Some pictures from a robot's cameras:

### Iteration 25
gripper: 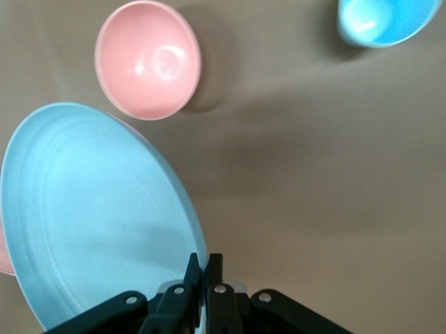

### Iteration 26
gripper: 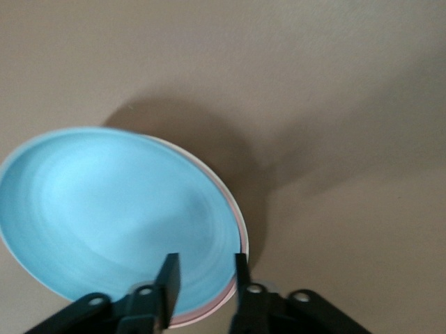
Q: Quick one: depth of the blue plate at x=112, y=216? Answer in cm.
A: From the lens, the blue plate at x=112, y=216 is about 23.6 centimeters away.
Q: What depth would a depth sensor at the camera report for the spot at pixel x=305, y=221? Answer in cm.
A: The photo places the spot at pixel x=305, y=221 at a depth of 23.8 centimeters.
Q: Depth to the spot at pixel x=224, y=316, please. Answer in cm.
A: Looking through the camera, the spot at pixel x=224, y=316 is about 26.8 centimeters away.
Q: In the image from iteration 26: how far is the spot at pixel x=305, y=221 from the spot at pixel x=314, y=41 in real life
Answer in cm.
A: The real-world distance between the spot at pixel x=314, y=41 and the spot at pixel x=305, y=221 is approximately 14.5 centimeters.
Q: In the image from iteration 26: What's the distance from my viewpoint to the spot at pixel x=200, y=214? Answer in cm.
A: The camera is separated from the spot at pixel x=200, y=214 by 22.1 centimeters.
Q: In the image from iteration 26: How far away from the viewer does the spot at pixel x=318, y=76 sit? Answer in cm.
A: The distance from the camera to the spot at pixel x=318, y=76 comes out to 19.8 centimeters.
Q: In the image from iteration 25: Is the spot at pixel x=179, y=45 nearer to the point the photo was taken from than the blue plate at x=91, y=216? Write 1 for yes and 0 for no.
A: 0
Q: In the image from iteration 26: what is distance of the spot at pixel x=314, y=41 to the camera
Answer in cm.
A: In camera coordinates, the spot at pixel x=314, y=41 has a depth of 19.2 centimeters.
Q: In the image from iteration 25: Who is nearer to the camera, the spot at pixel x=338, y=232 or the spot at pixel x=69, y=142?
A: Looking at the spot at pixel x=338, y=232 and the spot at pixel x=69, y=142, what sits nearer the lens is the spot at pixel x=69, y=142.
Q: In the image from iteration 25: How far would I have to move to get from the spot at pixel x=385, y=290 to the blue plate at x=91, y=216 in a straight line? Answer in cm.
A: In the real scene, the spot at pixel x=385, y=290 and the blue plate at x=91, y=216 are separated by 41.3 centimeters, point to point.
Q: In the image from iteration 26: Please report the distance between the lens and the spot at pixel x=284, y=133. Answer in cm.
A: The spot at pixel x=284, y=133 sits 21.6 centimeters from the camera.
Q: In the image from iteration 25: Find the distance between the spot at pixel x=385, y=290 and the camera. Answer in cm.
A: Relative to the camera, the spot at pixel x=385, y=290 sits at a depth of 39.1 centimeters.
